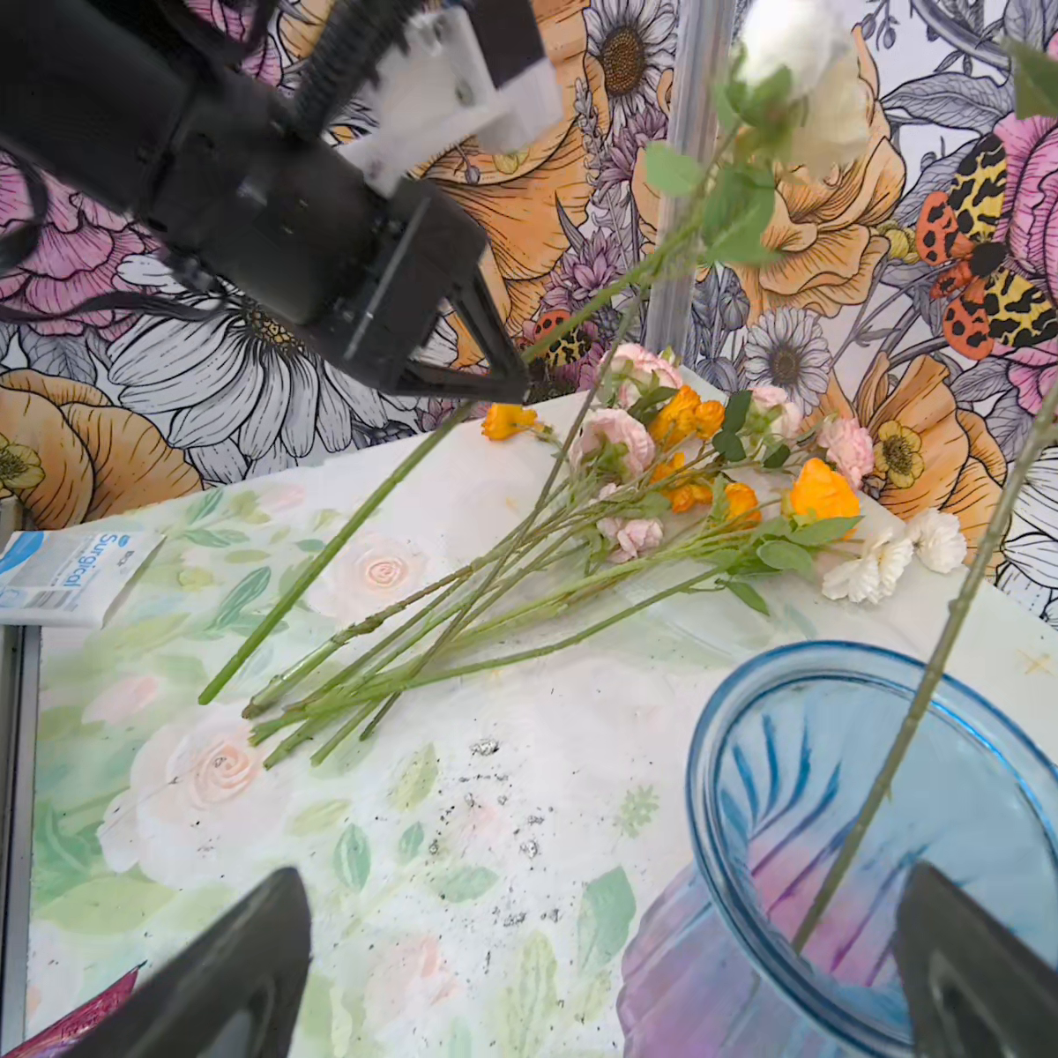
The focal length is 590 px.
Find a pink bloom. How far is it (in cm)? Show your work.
Position in the image: (845, 438)
Edges: (825, 422), (872, 472)
Span in pixels = sqrt((872 - 825)**2 + (472 - 422)**2) = 69 px
Real span ~ 6.3 cm
Depth = focal length * real span / span in pixels = 590 * 6.3 / 69 = 53.9 cm
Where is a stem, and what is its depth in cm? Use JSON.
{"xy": [316, 567], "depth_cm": 47.0}
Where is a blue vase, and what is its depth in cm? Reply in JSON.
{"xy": [798, 725], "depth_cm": 18.4}
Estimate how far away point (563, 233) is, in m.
0.68
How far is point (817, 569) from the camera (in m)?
0.53
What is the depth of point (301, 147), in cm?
18.8
